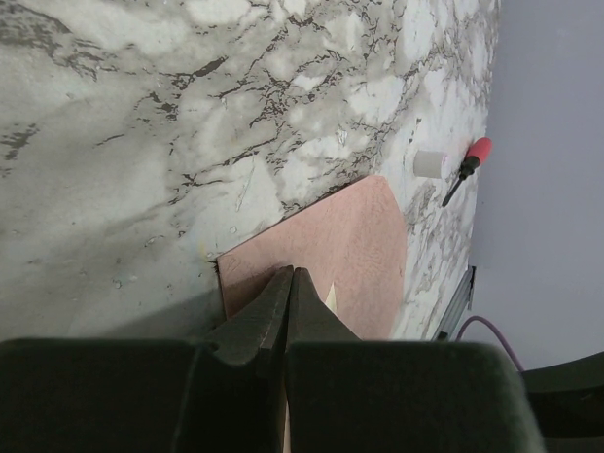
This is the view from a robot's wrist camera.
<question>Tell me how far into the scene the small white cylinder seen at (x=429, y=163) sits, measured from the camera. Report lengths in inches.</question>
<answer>11.0 inches</answer>
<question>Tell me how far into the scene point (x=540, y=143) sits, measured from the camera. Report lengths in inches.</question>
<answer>22.7 inches</answer>
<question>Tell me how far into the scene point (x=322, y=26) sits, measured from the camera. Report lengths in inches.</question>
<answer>5.9 inches</answer>
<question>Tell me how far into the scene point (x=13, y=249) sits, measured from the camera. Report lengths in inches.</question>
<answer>2.8 inches</answer>
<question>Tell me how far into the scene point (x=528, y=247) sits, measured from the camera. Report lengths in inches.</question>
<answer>24.8 inches</answer>
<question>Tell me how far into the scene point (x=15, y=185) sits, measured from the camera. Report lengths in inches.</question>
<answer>2.8 inches</answer>
